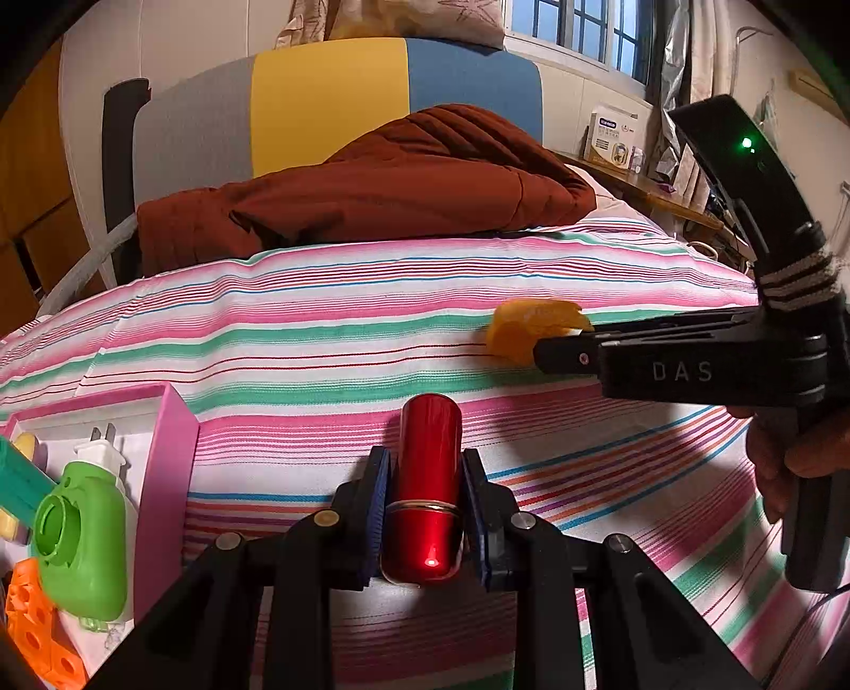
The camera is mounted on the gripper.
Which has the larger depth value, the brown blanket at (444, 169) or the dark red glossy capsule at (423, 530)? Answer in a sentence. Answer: Between the brown blanket at (444, 169) and the dark red glossy capsule at (423, 530), the one lying at greater depth is the brown blanket.
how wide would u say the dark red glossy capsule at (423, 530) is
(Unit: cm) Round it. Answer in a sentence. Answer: A gripper closing on the dark red glossy capsule at (423, 530) needs an opening of about 2 cm.
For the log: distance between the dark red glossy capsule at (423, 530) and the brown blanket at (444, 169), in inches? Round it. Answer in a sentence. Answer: The distance separating the dark red glossy capsule at (423, 530) and the brown blanket at (444, 169) is roughly 11 in.
